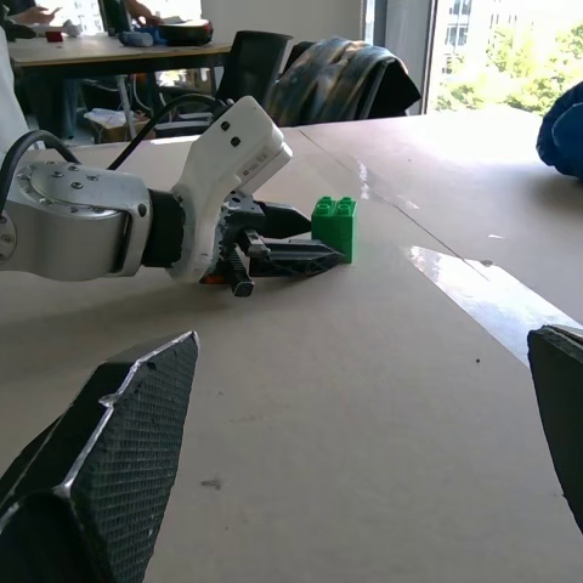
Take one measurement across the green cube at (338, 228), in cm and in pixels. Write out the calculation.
Actual size ~ 3.2 cm
Opposite edges: (312, 227), (355, 230)
Size in the image = sqrt((355 - 312)**2 + (230 - 227)**2) = 43 px
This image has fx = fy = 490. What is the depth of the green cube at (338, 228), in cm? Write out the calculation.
Depth = focal length * actual size / size in the image = 490 * 3.2 / 43 = 36.5 cm
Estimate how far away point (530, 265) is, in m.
0.358
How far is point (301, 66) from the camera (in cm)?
107.2
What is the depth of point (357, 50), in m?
0.964
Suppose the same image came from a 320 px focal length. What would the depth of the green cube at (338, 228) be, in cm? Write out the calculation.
Depth = focal length * actual size / size in the image = 320 * 3.2 / 43 = 23.8 cm
